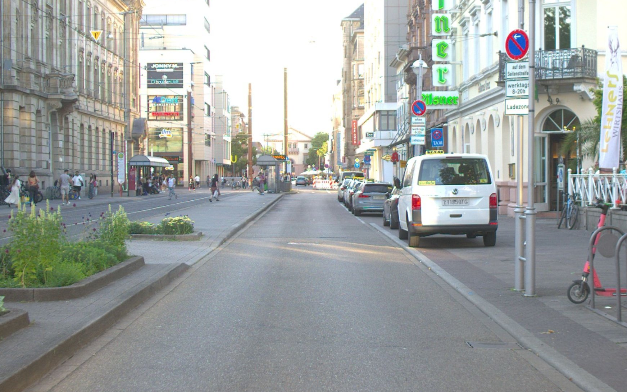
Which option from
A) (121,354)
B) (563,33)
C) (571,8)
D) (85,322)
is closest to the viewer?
(121,354)

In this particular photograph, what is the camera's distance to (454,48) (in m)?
56.1

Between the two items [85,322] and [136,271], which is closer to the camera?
[85,322]

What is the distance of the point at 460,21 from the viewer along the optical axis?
56185mm

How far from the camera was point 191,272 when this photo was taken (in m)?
19.0

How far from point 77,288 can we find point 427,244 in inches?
534

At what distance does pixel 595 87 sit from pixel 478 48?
16.1m

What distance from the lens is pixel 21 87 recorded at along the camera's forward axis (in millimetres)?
68836

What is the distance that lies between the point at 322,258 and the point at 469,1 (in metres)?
37.8

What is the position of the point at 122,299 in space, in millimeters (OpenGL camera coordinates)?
(-2069, -1120, -13396)

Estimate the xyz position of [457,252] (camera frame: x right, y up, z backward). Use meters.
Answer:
(2.77, -1.07, -23.71)

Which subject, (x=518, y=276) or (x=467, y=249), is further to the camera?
(x=467, y=249)

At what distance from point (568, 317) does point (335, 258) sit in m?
9.37

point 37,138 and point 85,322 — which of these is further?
point 37,138

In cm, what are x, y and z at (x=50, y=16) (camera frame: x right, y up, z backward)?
(-1610, 1091, -7542)

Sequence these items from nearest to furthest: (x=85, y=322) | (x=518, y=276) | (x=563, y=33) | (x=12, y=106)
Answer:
(x=85, y=322) → (x=518, y=276) → (x=563, y=33) → (x=12, y=106)

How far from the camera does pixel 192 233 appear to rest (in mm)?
27794

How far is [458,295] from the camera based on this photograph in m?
16.0

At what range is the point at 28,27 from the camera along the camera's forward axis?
70.1 m

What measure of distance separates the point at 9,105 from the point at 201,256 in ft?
159

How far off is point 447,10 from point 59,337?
57368 mm

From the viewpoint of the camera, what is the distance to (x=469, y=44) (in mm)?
57004

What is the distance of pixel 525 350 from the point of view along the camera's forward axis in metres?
11.1
